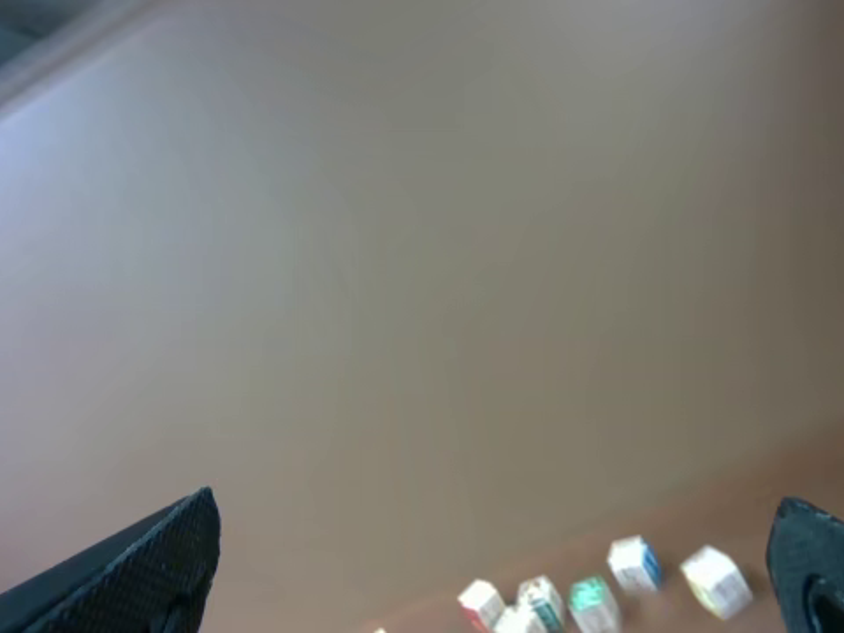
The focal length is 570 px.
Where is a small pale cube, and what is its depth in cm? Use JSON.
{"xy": [716, 581], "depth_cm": 42.2}
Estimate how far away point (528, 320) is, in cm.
62.1
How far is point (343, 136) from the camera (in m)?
0.617
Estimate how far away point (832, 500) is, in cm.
47.9
